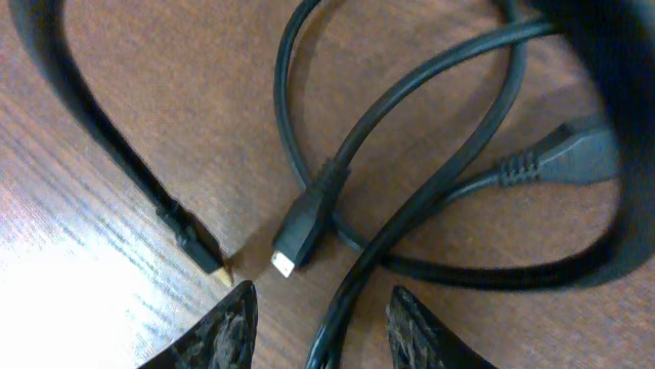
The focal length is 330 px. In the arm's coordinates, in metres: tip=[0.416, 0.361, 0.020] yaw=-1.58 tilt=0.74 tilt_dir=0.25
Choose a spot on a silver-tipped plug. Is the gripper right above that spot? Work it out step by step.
Silver-tipped plug: pixel (297, 244)
Going straight down, the gripper lands at: (339, 300)
Error right in the picture ≈ -0.014 m
Error up in the picture ≈ 0.019 m
Picture right, in the arm's axes = (cos(yaw), sin(yaw)) = (cos(-1.58), sin(-1.58)) = (-0.009, -1.000)
Picture up, in the arm's axes = (-sin(yaw), cos(yaw)) = (1.000, -0.009)
Move = error right · picture right + error up · picture up = -0.014 · (-0.009, -1.000) + 0.019 · (1.000, -0.009) = (0.019, 0.014) m
New position = tip + move = (0.416, 0.361) + (0.019, 0.014) = (0.435, 0.375) m
Distance to move = √(0.019² + 0.014²) = 0.024 m
Lined up (within 0.02 m)? 0.024 ≥ 0.02, so no
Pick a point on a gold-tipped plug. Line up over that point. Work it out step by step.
Gold-tipped plug: pixel (200, 247)
Going straight down, the gripper lands at: (339, 300)
Error right in the picture ≈ -0.048 m
Error up in the picture ≈ 0.017 m
Picture right, in the arm's axes = (cos(yaw), sin(yaw)) = (cos(-1.58), sin(-1.58)) = (-0.009, -1.000)
Picture up, in the arm's axes = (-sin(yaw), cos(yaw)) = (1.000, -0.009)
Move = error right · picture right + error up · picture up = -0.048 · (-0.009, -1.000) + 0.017 · (1.000, -0.009) = (0.017, 0.048) m
New position = tip + move = (0.416, 0.361) + (0.017, 0.048) = (0.433, 0.409) m
Distance to move = √(0.017² + 0.048²) = 0.051 m
Lined up before moving (within 0.02 m)? 0.051 ≥ 0.02, so no
